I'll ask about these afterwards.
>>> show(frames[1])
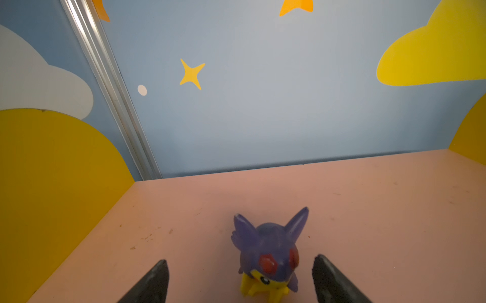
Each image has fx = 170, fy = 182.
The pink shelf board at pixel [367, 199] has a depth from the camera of 194 millimetres.
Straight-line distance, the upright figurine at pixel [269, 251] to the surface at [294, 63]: 298 millimetres.
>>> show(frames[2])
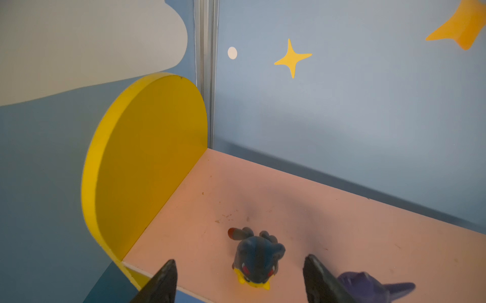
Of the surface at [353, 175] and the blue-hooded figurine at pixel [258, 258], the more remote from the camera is the surface at [353, 175].
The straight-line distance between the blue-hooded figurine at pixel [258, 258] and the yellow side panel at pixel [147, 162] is 131 millimetres.
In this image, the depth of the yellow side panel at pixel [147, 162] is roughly 166 millimetres.
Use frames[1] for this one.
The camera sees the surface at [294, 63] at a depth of 292 millimetres.
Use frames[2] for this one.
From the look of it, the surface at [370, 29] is 248 millimetres from the camera.
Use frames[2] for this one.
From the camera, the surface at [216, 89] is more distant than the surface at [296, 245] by 196 millimetres.
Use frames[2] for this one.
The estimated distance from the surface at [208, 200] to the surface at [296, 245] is 123 millimetres.
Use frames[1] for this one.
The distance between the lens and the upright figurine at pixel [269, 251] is 95 millimetres.
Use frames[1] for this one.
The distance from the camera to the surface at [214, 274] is 147 millimetres.
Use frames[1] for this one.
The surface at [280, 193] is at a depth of 220 millimetres.
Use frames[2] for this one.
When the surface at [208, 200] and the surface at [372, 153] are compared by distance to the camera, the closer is the surface at [208, 200].
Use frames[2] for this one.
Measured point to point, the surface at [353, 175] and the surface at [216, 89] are 360 millimetres apart.
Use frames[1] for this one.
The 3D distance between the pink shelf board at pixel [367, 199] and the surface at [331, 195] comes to 37 millimetres.
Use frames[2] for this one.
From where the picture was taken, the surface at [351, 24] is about 254 millimetres away.
